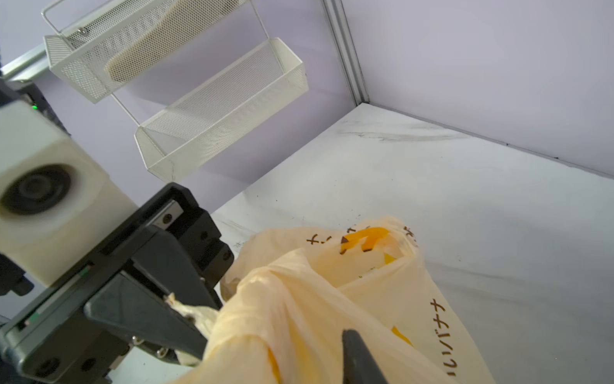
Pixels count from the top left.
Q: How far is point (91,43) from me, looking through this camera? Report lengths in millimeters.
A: 346 mm.
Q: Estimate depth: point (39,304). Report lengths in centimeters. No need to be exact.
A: 12 cm.
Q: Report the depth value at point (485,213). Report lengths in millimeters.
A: 328 mm.
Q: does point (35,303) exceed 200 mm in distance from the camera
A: No.
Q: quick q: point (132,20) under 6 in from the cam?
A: No.
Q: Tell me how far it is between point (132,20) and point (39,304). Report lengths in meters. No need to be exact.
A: 0.38 m.
